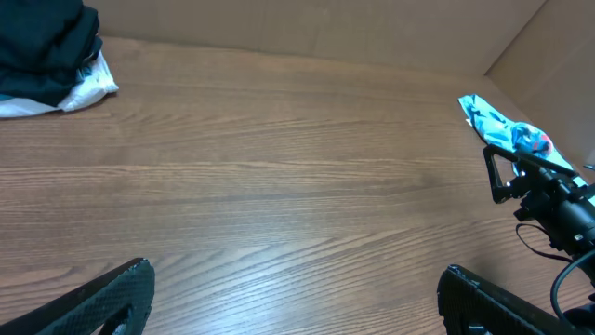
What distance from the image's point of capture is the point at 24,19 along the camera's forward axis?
43.4cm

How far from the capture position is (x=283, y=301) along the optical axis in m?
0.411

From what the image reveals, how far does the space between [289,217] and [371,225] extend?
14.6cm

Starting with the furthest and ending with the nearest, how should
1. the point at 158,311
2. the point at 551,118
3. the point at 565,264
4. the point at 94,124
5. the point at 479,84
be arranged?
the point at 479,84 → the point at 551,118 → the point at 565,264 → the point at 94,124 → the point at 158,311

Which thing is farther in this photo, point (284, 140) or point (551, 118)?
point (551, 118)

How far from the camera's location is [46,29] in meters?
0.439

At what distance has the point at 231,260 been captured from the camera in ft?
1.406

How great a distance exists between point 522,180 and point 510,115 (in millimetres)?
702

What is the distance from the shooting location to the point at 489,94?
38.68 inches

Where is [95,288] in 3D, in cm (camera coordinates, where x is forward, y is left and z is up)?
(7.0, 4.8, -2.8)

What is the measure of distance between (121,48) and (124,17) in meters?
0.070

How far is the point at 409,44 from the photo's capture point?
0.882 m

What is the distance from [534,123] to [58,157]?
3.982ft

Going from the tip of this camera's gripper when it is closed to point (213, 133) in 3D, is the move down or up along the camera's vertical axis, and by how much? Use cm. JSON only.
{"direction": "up", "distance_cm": 9.9}

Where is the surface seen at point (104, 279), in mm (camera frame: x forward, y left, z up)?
(75, 48, -28)

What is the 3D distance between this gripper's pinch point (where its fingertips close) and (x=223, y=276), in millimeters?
352

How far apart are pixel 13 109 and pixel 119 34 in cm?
30.3

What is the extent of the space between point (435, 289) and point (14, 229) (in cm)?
60.3

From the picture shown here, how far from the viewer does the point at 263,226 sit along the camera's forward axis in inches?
18.72

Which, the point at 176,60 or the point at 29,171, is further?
the point at 176,60

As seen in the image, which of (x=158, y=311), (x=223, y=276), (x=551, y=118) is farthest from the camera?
(x=551, y=118)

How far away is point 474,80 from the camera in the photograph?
102.2 centimetres

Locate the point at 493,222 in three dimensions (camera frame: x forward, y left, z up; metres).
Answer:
(0.607, -0.394, -0.110)

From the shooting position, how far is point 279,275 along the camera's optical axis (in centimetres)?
43.3

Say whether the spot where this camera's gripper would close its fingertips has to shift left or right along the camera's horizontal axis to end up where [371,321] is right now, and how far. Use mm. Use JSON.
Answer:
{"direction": "right", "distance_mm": 104}

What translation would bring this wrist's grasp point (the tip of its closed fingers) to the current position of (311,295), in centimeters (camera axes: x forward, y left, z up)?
(33.1, -2.0, -14.6)

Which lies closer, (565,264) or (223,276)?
(223,276)
